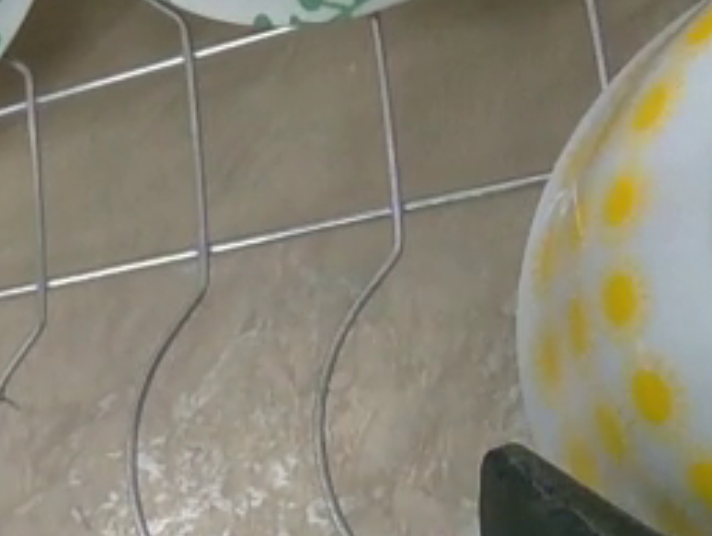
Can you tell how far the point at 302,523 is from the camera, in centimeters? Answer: The camera is 23.5 centimeters from the point at 302,523.
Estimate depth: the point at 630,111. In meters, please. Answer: Maybe 0.144 meters.
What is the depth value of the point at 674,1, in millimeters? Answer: I'd estimate 235 millimeters.
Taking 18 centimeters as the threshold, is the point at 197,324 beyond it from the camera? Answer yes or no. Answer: yes
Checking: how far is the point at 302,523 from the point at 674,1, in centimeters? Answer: 13.5 centimeters
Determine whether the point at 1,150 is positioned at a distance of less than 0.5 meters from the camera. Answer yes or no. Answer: yes
